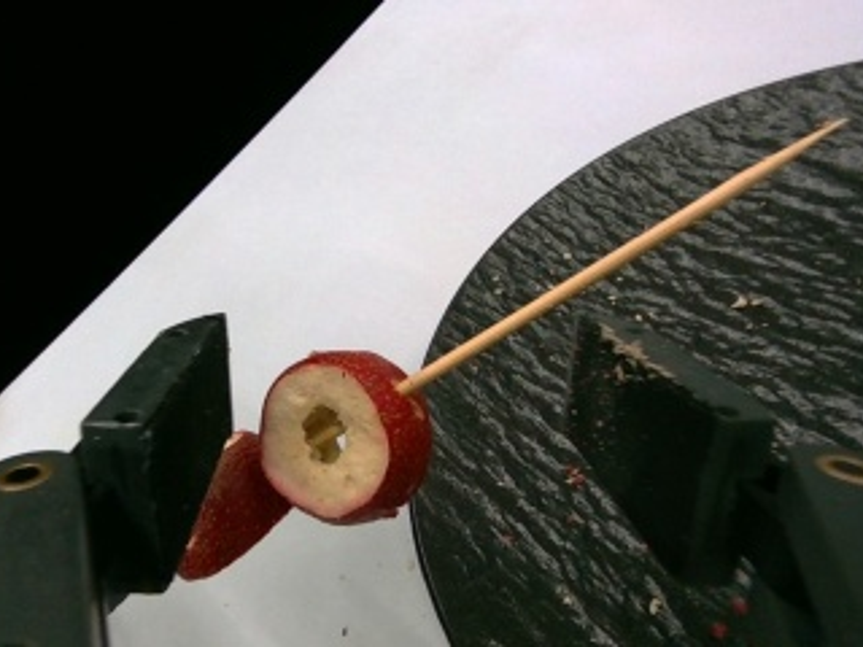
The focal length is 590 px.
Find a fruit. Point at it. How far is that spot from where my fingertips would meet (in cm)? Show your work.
Where the fingertips would meet: at (406, 357), depth: about 11.2 cm
Fruit: at (351, 416), depth: about 8.9 cm
Ahead = object depth - fingertip depth = 8.9 - 11.2 = -2.3 cm
Right of the fingertips: about -1.0 cm
Down from the fingertips: about 0.8 cm
Total distance = sqrt(ahead^2 + right^2 + down^2) = sqrt((-2.3)^2 + (-1.0)^2 + 0.8^2) = 2.6 cm
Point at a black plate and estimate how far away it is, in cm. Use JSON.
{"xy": [813, 252], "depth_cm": 15.2}
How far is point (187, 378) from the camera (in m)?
0.080
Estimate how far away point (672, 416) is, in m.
0.073
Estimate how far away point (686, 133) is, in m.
0.186
